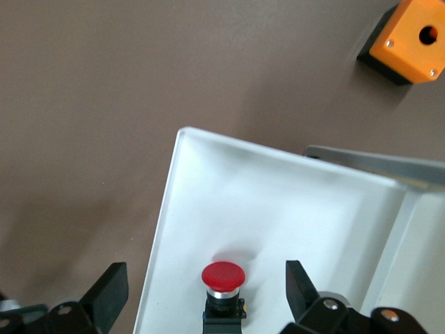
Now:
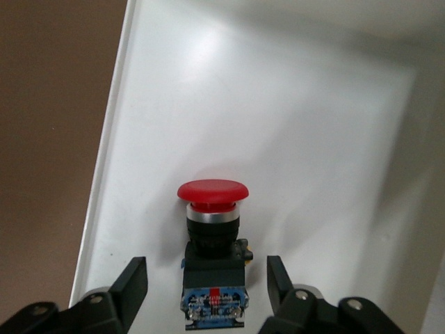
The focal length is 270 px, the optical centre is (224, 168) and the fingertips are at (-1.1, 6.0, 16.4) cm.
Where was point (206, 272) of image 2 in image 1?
[217, 326]
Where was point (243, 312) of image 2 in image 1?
out of view
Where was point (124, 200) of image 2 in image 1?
[167, 270]
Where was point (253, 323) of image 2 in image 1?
out of view
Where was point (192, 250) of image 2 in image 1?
[209, 310]
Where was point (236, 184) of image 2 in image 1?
[238, 270]
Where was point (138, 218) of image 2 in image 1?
[175, 282]
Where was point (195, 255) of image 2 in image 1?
[211, 313]
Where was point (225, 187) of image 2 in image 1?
[231, 276]
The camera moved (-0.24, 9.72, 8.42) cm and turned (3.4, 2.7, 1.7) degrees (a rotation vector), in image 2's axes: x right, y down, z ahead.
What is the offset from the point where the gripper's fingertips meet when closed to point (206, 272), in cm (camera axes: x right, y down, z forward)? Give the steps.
Match in image 1: (217, 326)
Lens distortion: small
Without the rotation = (217, 326) rotated by (-3.4, -2.7, -1.7) degrees = (209, 349)
Disparity in y = 349 - 272 = 77 px
Pixels from centre = 349 - 168 = 181 px
Depth = (focal length * move down - pixels from centre * move ahead) / disparity = (270 * 9.72 - 181 * 8.42) / 77 = (2624.4 - 1524.02) / 77 = 1100.38 / 77 = 14.3 cm
Right of the camera = (x - centre x) * depth / focal length = (206 - 224) * 14.3 / 270 = -1.0 cm
Down from the camera = (y - centre y) * depth / focal length = (272 - 168) * 14.3 / 270 = 5.5 cm
Offset = (right, down, depth) - fingertips = (-1.0, 5.5, 14.3) - (-1.1, 6.0, 16.4) = (0.1, -0.5, -2.1) cm
Between the fingers? yes
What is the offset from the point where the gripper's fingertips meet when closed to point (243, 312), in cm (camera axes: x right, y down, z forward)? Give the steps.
Match in image 1: out of view, so can't triangulate
Estimated depth ≈ 14.4 cm
Right of the camera = (x - centre x) * depth / focal length = (243 - 224) * 14.4 / 270 = 1.0 cm
Down from the camera = (y - centre y) * depth / focal length = (312 - 168) * 14.4 / 270 = 7.7 cm
Offset = (right, down, depth) - fingertips = (1.0, 7.7, 14.4) - (-1.1, 6.0, 16.4) = (2.1, 1.7, -2.0) cm
Between the fingers? maybe
